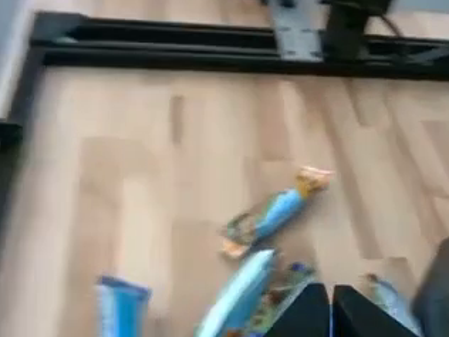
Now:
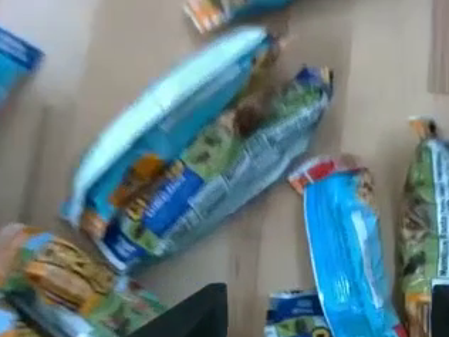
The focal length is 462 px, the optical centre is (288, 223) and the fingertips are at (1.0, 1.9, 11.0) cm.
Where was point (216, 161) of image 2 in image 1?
[266, 322]
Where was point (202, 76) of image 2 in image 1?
[247, 280]
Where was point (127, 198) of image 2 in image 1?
out of view
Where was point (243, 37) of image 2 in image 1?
[261, 255]
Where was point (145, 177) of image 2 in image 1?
out of view
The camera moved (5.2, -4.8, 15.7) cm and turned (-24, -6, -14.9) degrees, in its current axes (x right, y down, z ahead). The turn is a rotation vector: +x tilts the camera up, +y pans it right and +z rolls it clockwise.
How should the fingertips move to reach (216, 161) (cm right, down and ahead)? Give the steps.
Match in image 1: (266, 322)
Lens distortion: small
Corrected for the turn = (266, 322) rotated by (24, 6, 14.9) degrees = (315, 125)
Disparity in x = 315 - 216 = 99 px
Pixels from centre = 315 - 288 = 27 px
Depth = (focal length × move right - pixels from centre × move ahead) / disparity = (462 × 5.2 - 27 × 15.7) / 99 = (2402.4 - 423.9) / 99 = 1978.5 / 99 = 20.0 cm
Right of the camera = (x - centre x) × depth / focal length = (216 - 288) × 20.0 / 462 = -3.1 cm
Down from the camera = (y - centre y) × depth / focal length = (161 - 223) × 20.0 / 462 = -2.7 cm
From the fingertips = (right, down, depth) - fingertips = (-3.1, -2.7, 20.0) - (1.0, 1.9, 11.0) = (-4.1, -4.6, 9.0) cm
Between the fingers? no
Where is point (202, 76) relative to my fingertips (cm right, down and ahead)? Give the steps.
Match in image 1: (247, 280)
Lens distortion: small
Corrected for the turn = (247, 280) rotated by (24, 6, 14.9) degrees = (307, 78)
Disparity in x = 307 - 202 = 105 px
Pixels from centre = 307 - 288 = 19 px
Depth = (focal length × move right - pixels from centre × move ahead) / disparity = (462 × 5.2 - 19 × 15.7) / 105 = (2402.4 - 298.3) / 105 = 2104.1 / 105 = 20.0 cm
Right of the camera = (x - centre x) × depth / focal length = (202 - 288) × 20.0 / 462 = -3.7 cm
Down from the camera = (y - centre y) × depth / focal length = (76 - 223) × 20.0 / 462 = -6.4 cm
From the fingertips = (right, down, depth) - fingertips = (-3.7, -6.4, 20.0) - (1.0, 1.9, 11.0) = (-4.7, -8.3, 9.0) cm
Between the fingers? no
